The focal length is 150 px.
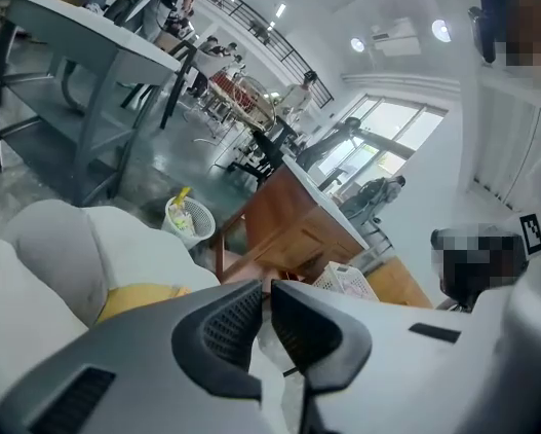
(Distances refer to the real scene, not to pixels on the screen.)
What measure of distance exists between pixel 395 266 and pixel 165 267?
2.792 m

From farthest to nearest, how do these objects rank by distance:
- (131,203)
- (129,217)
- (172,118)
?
1. (172,118)
2. (131,203)
3. (129,217)

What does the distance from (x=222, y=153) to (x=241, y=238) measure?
1068mm

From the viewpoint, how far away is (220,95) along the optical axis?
1431 millimetres

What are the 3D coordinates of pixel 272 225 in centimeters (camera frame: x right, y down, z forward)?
(0.9, 3.7, 65.5)

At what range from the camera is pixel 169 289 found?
1.481ft

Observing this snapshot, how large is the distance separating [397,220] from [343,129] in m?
2.285

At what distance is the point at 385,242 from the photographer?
2258 millimetres

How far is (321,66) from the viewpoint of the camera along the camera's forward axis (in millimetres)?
4313

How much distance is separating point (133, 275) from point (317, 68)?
296.31 inches

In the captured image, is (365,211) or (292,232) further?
(365,211)

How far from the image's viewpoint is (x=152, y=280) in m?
0.425

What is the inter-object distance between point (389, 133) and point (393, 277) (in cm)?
412.8

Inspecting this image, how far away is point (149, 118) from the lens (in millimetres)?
925

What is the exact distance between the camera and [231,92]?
2243 millimetres

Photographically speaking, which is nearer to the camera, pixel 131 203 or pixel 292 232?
pixel 292 232

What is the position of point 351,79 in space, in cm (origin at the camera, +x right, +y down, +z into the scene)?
(339.7, -557.3, 454.6)

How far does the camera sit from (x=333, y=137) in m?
1.150

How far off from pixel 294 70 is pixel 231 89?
428.5 centimetres

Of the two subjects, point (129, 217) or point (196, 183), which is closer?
point (129, 217)

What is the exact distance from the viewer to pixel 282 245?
24.97 inches

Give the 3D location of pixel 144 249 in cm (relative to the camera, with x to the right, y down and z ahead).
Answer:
(-42.9, 11.9, 44.1)

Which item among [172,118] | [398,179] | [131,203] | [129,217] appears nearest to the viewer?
[129,217]
